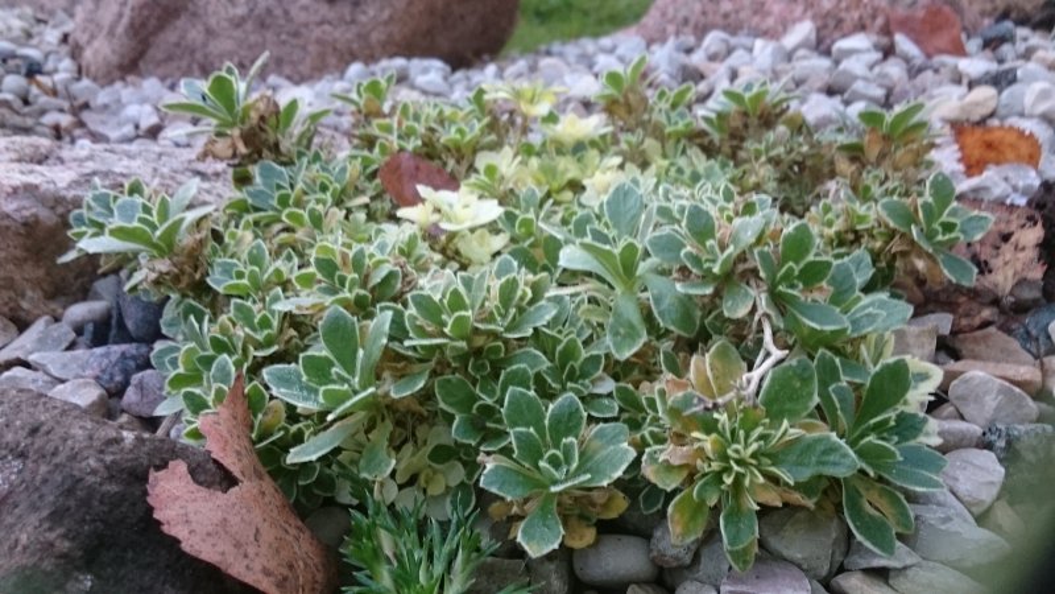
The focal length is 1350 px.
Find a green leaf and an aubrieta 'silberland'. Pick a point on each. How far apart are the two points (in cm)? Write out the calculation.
Green leaf: at (815, 457), depth ≈ 37.2 cm
Aubrieta 'silberland': at (559, 304), depth ≈ 42.9 cm
Difference in the image plane ≈ 8.1 cm
Depth difference = 42.9 − 37.2 = 5.7 cm
Straight-line distance = √(difference in the image plane² + depth difference²) = √(8.1² + 5.7²) = 9.9 cm
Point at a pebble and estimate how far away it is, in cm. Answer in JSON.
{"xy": [96, 364], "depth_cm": 48.3}
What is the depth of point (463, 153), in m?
0.55
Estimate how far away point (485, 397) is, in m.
0.40
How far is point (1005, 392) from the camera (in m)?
0.43
